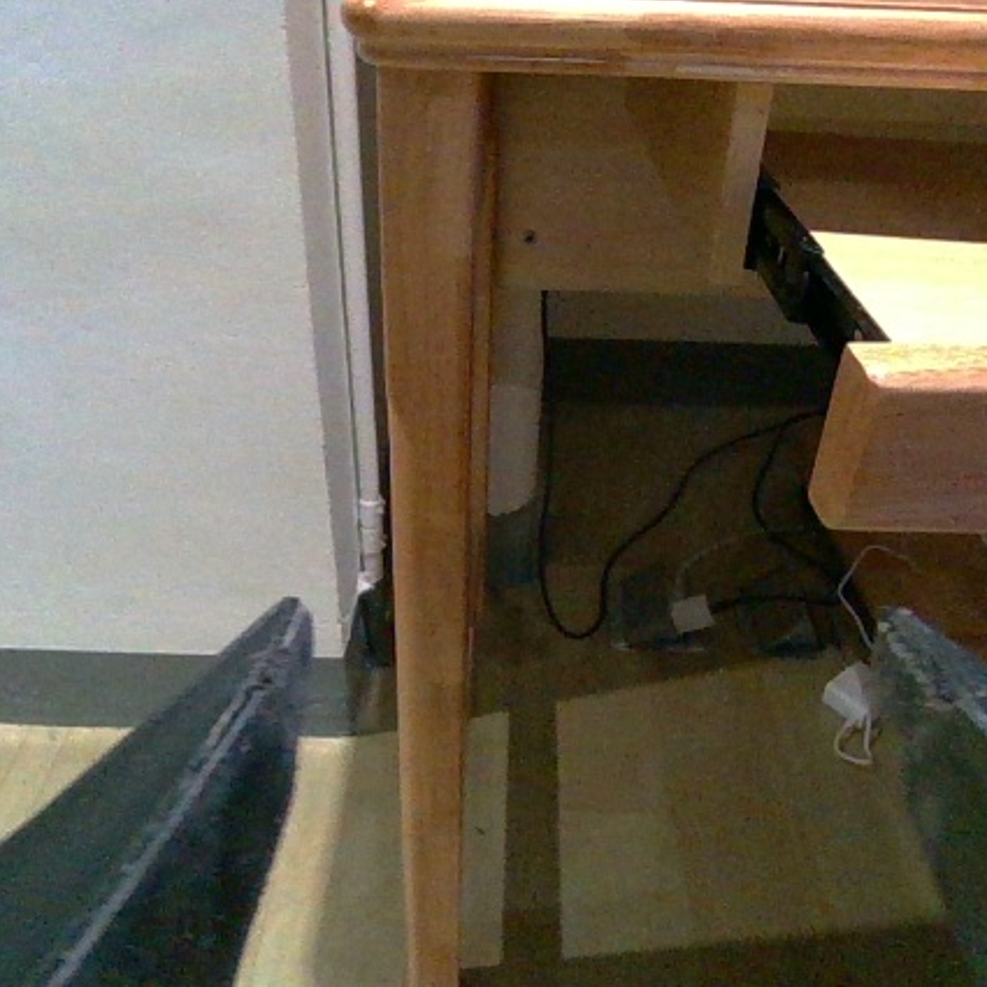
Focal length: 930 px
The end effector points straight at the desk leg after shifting 0.036 m to the left and 0.003 m up.
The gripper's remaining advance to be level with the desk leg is 0.283 m.
